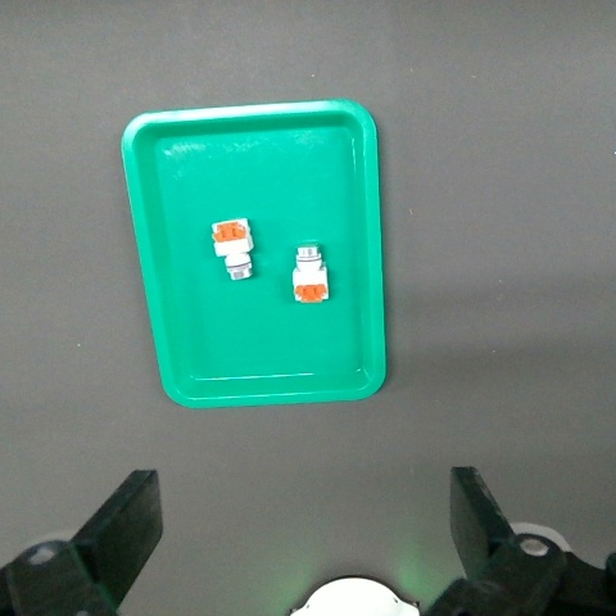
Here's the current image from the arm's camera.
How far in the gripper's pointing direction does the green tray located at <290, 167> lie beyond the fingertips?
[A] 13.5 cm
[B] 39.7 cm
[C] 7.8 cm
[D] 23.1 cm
[B]
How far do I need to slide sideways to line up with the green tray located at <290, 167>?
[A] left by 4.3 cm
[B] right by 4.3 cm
[A]
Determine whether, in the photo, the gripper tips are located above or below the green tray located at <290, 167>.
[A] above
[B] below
[B]
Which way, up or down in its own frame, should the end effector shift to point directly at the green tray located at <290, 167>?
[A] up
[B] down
[A]
